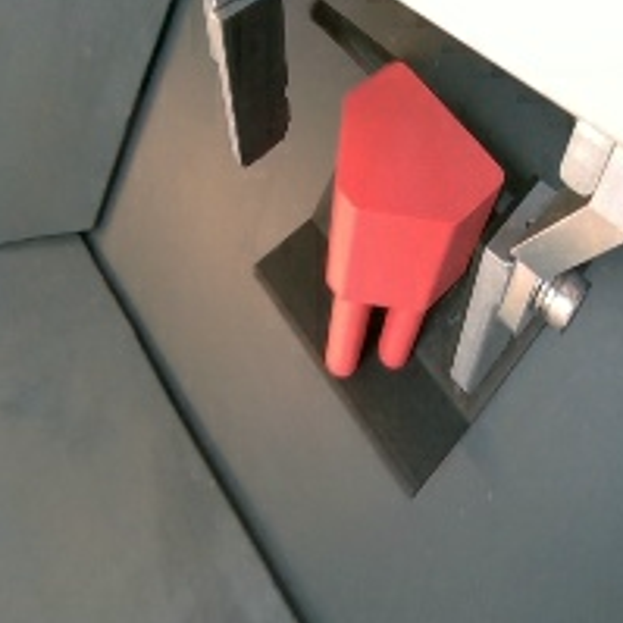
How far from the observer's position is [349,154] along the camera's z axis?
0.16m

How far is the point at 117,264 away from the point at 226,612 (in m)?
0.21

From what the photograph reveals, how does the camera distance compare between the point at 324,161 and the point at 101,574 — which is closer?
the point at 324,161

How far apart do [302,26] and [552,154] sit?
0.15 m

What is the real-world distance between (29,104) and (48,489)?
0.655 feet

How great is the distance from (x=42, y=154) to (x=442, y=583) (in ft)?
1.14

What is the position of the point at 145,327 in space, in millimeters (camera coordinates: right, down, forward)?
(-124, 9, 372)

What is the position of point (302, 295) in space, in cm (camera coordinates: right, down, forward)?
(-0.5, -0.6, 25.5)

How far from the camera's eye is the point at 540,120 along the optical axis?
0.21 m

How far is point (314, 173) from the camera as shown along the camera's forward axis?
10.98 inches

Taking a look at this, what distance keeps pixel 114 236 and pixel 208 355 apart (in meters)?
0.12

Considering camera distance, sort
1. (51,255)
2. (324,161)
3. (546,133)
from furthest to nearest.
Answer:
(51,255) → (324,161) → (546,133)

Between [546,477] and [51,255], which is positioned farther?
[51,255]

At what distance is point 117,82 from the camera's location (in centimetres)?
34.4

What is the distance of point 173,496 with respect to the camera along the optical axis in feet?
1.07

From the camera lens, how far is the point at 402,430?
229mm

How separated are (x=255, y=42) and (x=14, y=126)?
0.948 feet

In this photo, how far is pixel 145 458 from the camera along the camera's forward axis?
334 millimetres

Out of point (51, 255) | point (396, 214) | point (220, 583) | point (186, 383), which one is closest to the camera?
point (396, 214)

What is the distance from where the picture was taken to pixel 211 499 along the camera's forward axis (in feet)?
1.06

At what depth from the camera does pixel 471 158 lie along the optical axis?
0.16m

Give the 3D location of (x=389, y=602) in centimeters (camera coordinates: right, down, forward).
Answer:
(4.4, 12.3, 27.0)

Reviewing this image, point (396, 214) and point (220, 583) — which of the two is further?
point (220, 583)
